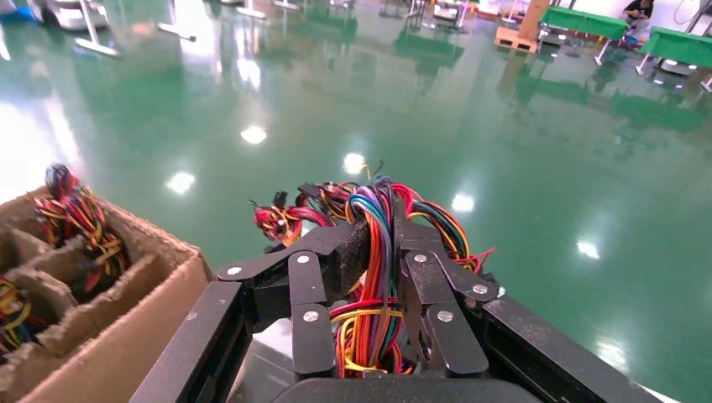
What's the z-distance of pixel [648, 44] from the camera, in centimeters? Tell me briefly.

The camera sees pixel [648, 44] at a depth of 439 centimeters.

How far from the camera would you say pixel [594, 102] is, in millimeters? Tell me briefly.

Pixel [594, 102] appears at a camera distance of 3545 millimeters.

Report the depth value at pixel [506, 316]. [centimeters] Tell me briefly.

Looking through the camera, pixel [506, 316] is about 9 centimeters away.

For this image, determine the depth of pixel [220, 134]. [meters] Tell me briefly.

The distance between the lens and pixel [220, 134] is 2.35 meters.

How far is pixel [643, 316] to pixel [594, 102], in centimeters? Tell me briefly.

Between pixel [643, 316] and pixel [594, 102], the distance is 266 centimeters.

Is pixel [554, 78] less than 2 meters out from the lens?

no

